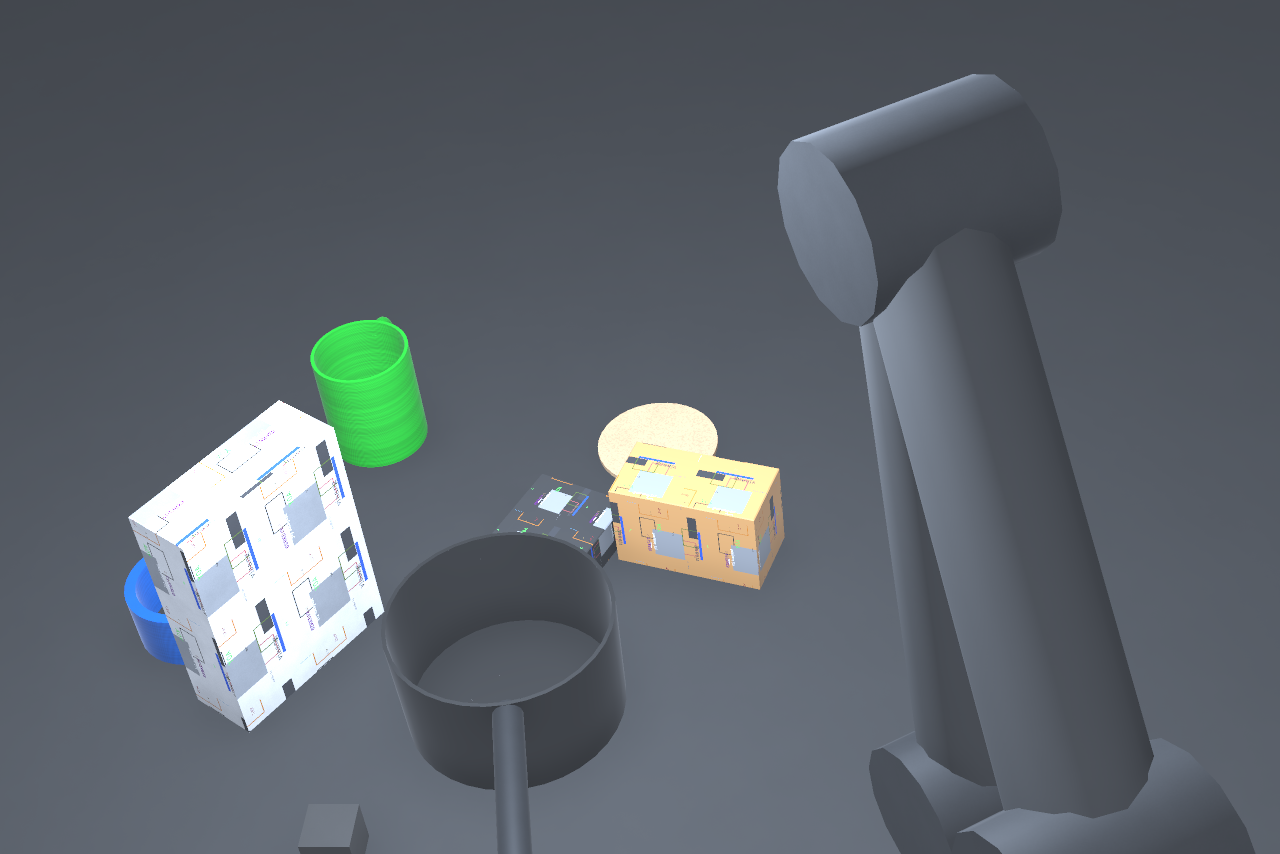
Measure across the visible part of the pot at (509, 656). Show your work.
Real span ≈ 19.4 cm
Edges: (471, 538), (550, 781)
Apparent span = √((550 - 471)² + (781 - 538)²) = 256 px
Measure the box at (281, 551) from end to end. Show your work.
Real span ≈ 16.4 cm
Edges: (174, 635), (352, 497)
Apparent span = √((352 - 174)² + (635 - 497)²) = 225 px
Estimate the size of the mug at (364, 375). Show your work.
Real span ≈ 12.7 cm
Edges: (351, 322), (387, 464)
Apparent span = √((387 - 351)² + (464 - 322)²) = 146 px
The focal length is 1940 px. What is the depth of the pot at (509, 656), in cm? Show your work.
Distance from the camera = focal length × real span / apparent span = 1940 × 19.4 / 256 = 147.0 cm
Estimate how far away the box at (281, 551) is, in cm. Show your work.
Distance from the camera = focal length × real span / apparent span = 1940 × 16.4 / 225 = 141.4 cm
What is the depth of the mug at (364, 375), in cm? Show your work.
Distance from the camera = focal length × real span / apparent span = 1940 × 12.7 / 146 = 168.8 cm
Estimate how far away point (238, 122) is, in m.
2.122
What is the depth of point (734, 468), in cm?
151.2
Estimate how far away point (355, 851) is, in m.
1.342
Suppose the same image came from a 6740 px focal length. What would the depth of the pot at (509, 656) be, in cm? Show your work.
Distance from the camera = focal length × real span / apparent span = 6740 × 19.4 / 256 = 510.8 cm
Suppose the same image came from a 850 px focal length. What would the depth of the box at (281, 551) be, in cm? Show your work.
Distance from the camera = focal length × real span / apparent span = 850 × 16.4 / 225 = 62.0 cm
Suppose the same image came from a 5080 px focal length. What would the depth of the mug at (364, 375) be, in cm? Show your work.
Distance from the camera = focal length × real span / apparent span = 5080 × 12.7 / 146 = 441.9 cm
